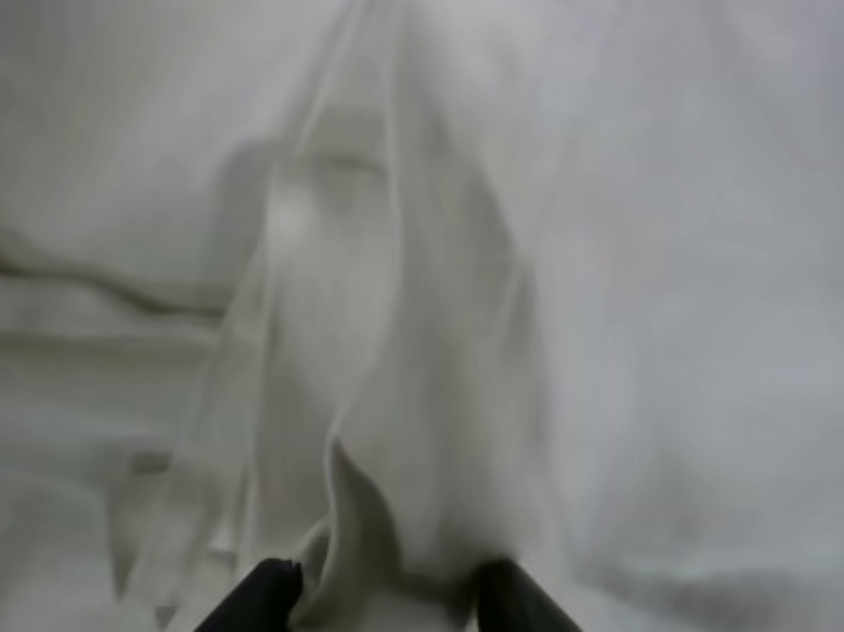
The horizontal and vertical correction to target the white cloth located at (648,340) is 39 millimetres to the right and 26 millimetres up.
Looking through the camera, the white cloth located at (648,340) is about 106 millimetres away.
